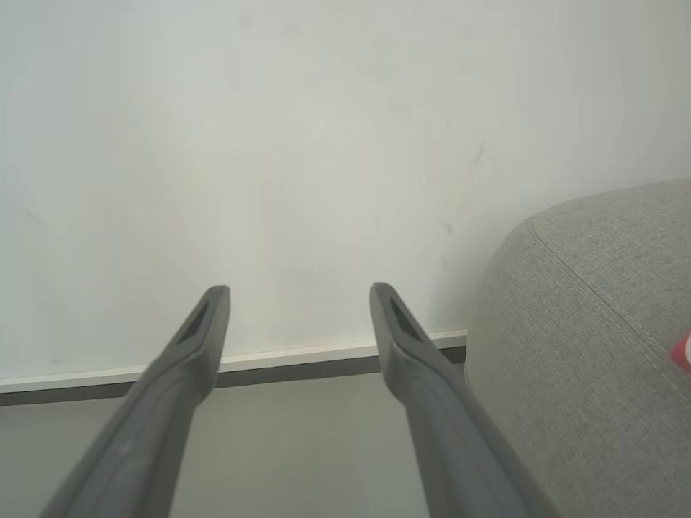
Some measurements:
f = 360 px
<question>Is pixel (x=60, y=121) less than 0.8 m from the camera?
Options: No | Yes</question>
<answer>Yes</answer>
<question>Is pixel (x=336, y=150) less than 0.7 m from the camera?
Options: Yes | No</question>
<answer>Yes</answer>
<question>Is pixel (x=97, y=273) less than 0.79 m from the camera?
Options: No | Yes</question>
<answer>Yes</answer>
<question>Is pixel (x=42, y=169) less than 0.26 m from the camera?
Options: Yes | No</question>
<answer>No</answer>
<question>Is pixel (x=471, y=269) less than 0.4 m from the camera?
Options: No | Yes</question>
<answer>No</answer>
<question>Is pixel (x=517, y=150) less than 0.2 m from the camera?
Options: No | Yes</question>
<answer>No</answer>
<question>I want to know how far pixel (x=154, y=60) is from the camera.
Options: 1.28 m | 0.67 m | 0.35 m | 0.18 m</question>
<answer>0.35 m</answer>
<question>Distance from pixel (x=154, y=60) to pixel (x=97, y=273)?
Options: 1.25 m | 0.31 m | 0.16 m | 0.63 m</question>
<answer>0.31 m</answer>
